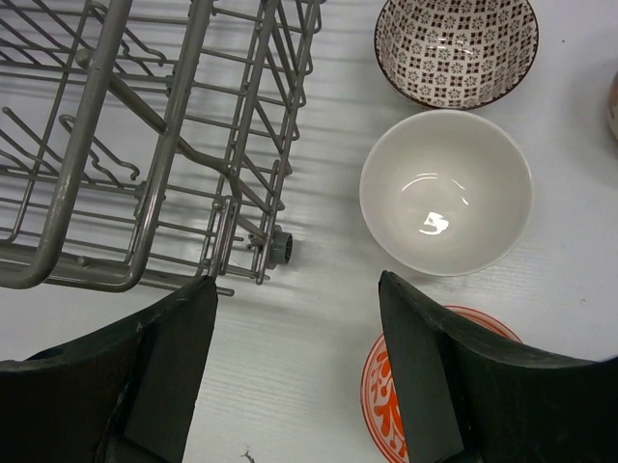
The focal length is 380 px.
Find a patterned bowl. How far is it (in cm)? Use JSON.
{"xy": [455, 50], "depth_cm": 32.4}
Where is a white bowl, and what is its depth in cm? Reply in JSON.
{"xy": [445, 191], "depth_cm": 30.2}
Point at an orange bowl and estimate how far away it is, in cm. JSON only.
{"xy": [382, 398], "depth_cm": 26.6}
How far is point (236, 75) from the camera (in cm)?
33.1
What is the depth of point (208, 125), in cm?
32.8
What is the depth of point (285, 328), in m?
0.315
